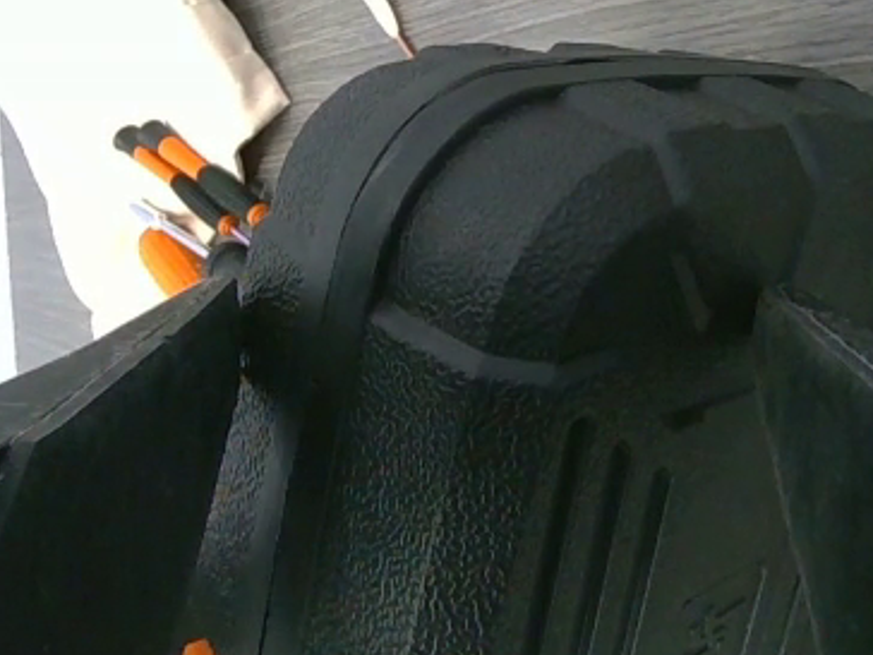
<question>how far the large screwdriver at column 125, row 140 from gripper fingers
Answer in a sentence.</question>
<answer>The distance separating the large screwdriver at column 125, row 140 from the fingertips is 0.385 m.</answer>
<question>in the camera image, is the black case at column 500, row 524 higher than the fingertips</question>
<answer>No.</answer>
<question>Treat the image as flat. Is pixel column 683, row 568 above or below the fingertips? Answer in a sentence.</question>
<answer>In the image, pixel column 683, row 568 is below the fingertips.</answer>
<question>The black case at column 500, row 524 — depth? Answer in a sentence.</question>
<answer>From where the picture was taken, the black case at column 500, row 524 is about 0.114 m away.</answer>
